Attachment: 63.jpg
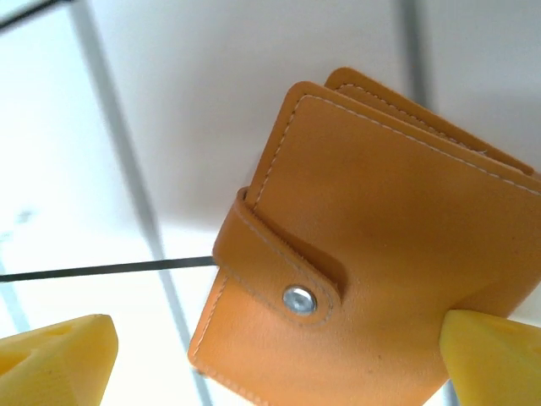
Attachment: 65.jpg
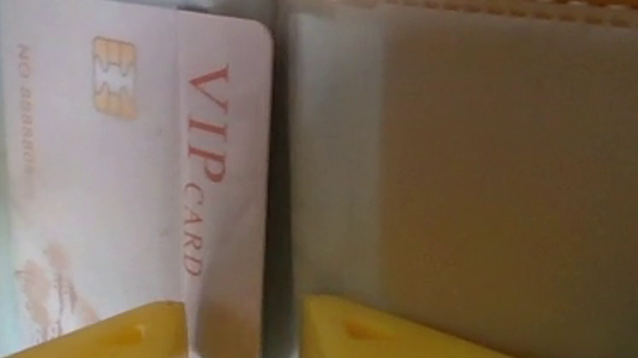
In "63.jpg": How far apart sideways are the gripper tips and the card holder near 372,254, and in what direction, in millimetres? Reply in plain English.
The lateral move that lines the hand up with the card holder near 372,254 is 24 mm to the right.
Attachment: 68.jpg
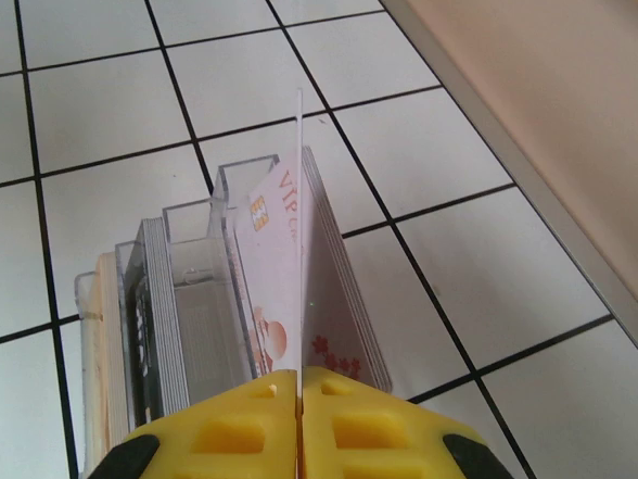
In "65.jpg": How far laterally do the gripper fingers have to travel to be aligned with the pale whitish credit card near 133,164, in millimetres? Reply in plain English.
Laterally, the pale whitish credit card near 133,164 lies away from the gripper tips by 17 mm to the left.
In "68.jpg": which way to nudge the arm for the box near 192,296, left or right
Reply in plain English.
Relative to the end effector, the box near 192,296 falls on the left.
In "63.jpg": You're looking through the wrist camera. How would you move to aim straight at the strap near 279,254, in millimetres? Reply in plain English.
For a straight-on approach to the strap near 279,254, shift the end effector 0 mm to the right and 22 mm up.
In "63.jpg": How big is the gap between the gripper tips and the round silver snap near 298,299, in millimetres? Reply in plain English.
The round silver snap near 298,299 lies roughly 11 mm from the fingertips.
